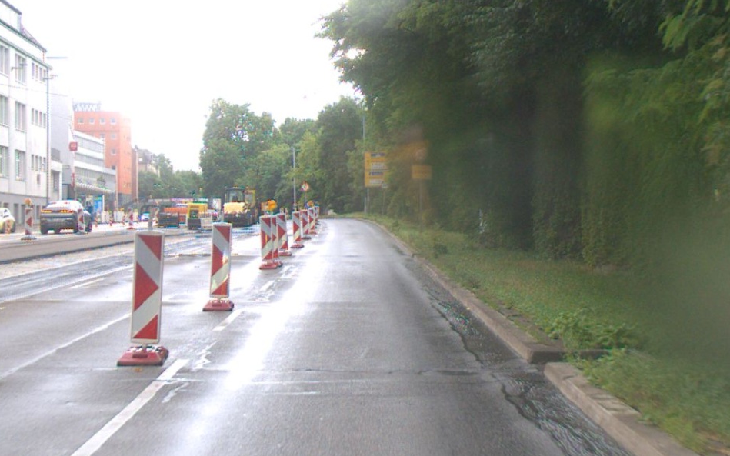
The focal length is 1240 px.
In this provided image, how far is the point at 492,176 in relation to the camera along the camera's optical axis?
111 feet

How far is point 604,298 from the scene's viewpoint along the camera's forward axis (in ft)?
62.3

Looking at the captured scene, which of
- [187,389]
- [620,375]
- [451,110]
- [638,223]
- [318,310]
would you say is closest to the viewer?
[620,375]

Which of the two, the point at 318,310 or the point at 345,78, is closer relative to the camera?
the point at 318,310

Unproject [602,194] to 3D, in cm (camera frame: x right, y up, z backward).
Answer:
(508, 68, -2644)

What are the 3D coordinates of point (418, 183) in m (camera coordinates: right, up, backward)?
(2.88, 2.28, -66.61)

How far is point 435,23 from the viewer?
29.2 metres

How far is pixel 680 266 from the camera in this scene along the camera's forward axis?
21.2m

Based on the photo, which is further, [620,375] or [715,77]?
[715,77]

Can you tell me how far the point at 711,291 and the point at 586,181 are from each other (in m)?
9.82

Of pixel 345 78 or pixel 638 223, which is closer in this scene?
pixel 638 223

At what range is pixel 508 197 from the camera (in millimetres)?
34760

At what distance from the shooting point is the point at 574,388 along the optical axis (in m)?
10.3

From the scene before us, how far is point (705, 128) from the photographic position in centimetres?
1230

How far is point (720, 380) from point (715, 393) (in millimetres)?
411

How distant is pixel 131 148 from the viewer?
12.5 meters

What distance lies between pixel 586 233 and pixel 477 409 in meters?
18.5

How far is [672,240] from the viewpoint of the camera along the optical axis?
69.0 ft

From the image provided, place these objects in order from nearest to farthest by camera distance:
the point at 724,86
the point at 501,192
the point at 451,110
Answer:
the point at 724,86
the point at 501,192
the point at 451,110

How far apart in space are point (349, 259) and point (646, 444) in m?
26.9

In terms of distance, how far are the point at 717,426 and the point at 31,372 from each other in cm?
682

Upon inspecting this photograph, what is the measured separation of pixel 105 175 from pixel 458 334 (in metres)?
4.99

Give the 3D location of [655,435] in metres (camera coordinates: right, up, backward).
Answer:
(1.83, -1.25, -7.82)
